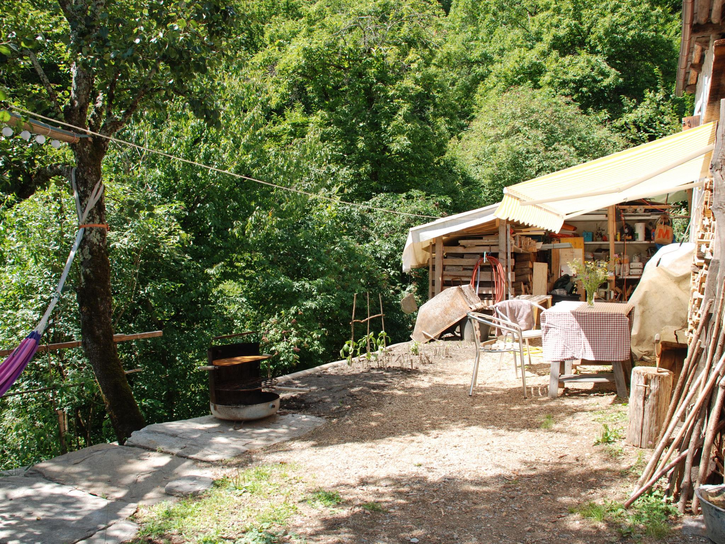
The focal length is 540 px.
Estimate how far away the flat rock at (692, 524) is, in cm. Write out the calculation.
Endpoints: (681, 527), (705, 527)
True size ≈ 12.0 cm
Apparent size = 705 - 681 = 24 px
Depth = focal length * true size / apparent size = 540 * 12.0 / 24 = 270.0 cm
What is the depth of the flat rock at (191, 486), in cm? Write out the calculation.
Endpoints: (164, 489), (213, 481)
True size ≈ 34.1 cm
Apparent size = sqrt((213 - 164)^2 + (489 - 481)^2) = 50 px
Depth = focal length * true size / apparent size = 540 * 34.1 / 50 = 368.3 cm
